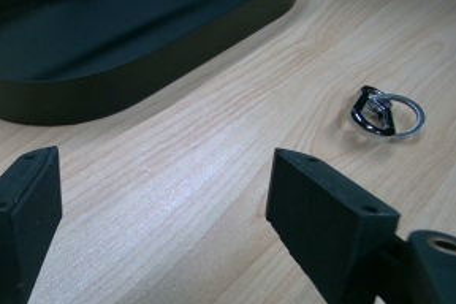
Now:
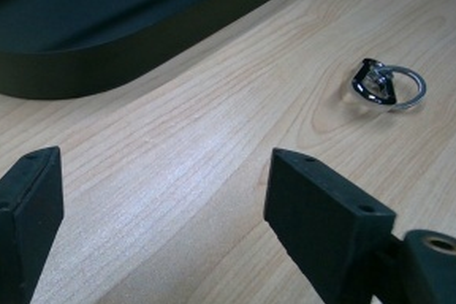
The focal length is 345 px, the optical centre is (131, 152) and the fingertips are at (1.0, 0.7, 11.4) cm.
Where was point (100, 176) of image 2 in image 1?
[97, 206]
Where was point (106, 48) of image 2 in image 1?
[105, 75]
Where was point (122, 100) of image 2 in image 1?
[121, 127]
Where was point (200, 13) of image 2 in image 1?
[199, 39]
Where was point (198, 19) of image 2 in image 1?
[197, 45]
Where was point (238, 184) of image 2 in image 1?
[236, 216]
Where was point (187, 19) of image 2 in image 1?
[186, 46]
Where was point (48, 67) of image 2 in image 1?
[46, 94]
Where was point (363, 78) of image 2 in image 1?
[362, 107]
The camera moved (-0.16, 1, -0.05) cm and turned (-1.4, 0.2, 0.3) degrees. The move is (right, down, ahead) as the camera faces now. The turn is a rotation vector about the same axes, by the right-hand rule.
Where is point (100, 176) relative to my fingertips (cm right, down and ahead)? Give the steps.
Same point in image 1: (97, 206)
Lens distortion: small
With the camera's turn undone = (97, 206) rotated by (1.4, -0.2, -0.3) degrees = (96, 198)
Disparity in y = 198 - 176 = 22 px
Pixels from centre = 198 - 152 = 46 px
Depth = (focal length * move down - pixels from centre * move ahead) / disparity = (345 * 1 - 46 * (-0.05)) / 22 = (345 - (-2.3)) / 22 = 347.3 / 22 = 15.8 cm
Right of the camera = (x - centre x) * depth / focal length = (100 - 131) * 15.8 / 345 = -1.4 cm
Down from the camera = (y - centre y) * depth / focal length = (176 - 152) * 15.8 / 345 = 1.1 cm
Offset = (right, down, depth) - fingertips = (-1.4, 1.1, 15.8) - (1.0, 0.7, 11.4) = (-2.4, 0.4, 4.4) cm
Between the fingers? no
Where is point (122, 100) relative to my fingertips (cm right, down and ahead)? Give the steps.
Same point in image 1: (121, 127)
Lens distortion: small
With the camera's turn undone = (121, 127) rotated by (1.4, -0.2, -0.3) degrees = (120, 119)
Disparity in y = 119 - 100 = 19 px
Pixels from centre = 119 - 152 = -33 px
Depth = (focal length * move down - pixels from centre * move ahead) / disparity = (345 * 1 - (-33) * (-0.05)) / 19 = (345 - 1.65) / 19 = 343.35 / 19 = 18.1 cm
Right of the camera = (x - centre x) * depth / focal length = (122 - 131) * 18.1 / 345 = -0.5 cm
Down from the camera = (y - centre y) * depth / focal length = (100 - 152) * 18.1 / 345 = -2.7 cm
Offset = (right, down, depth) - fingertips = (-0.5, -2.7, 18.1) - (1.0, 0.7, 11.4) = (-1.5, -3.4, 6.7) cm
Between the fingers? no
